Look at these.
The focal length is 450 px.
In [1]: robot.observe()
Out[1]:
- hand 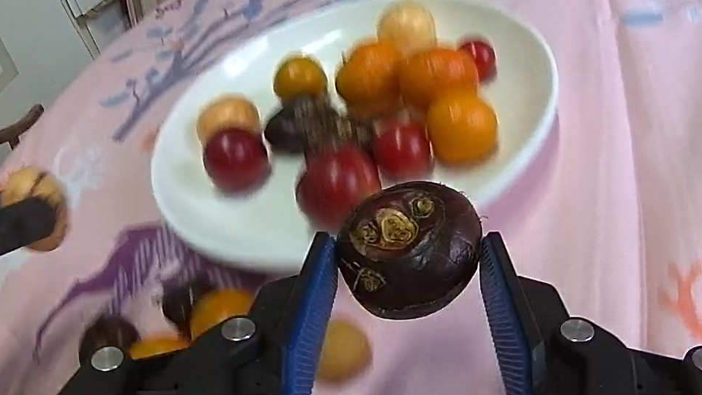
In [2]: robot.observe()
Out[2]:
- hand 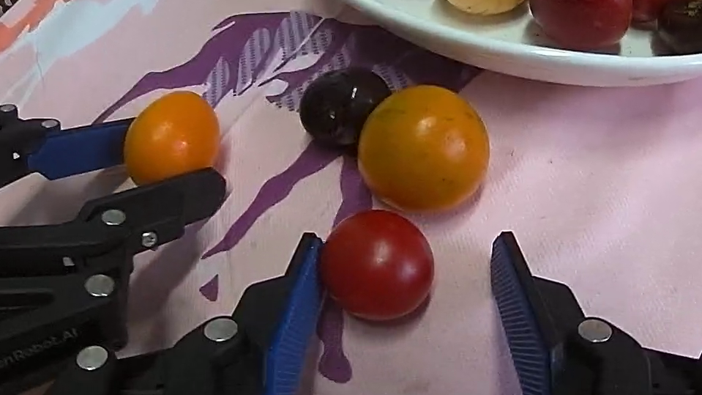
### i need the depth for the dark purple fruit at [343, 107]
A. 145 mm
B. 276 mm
A. 145 mm

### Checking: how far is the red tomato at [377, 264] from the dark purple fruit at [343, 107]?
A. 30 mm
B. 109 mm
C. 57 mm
C. 57 mm

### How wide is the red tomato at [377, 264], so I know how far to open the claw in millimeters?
29 mm.

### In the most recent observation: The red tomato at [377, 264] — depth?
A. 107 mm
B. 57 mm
A. 107 mm

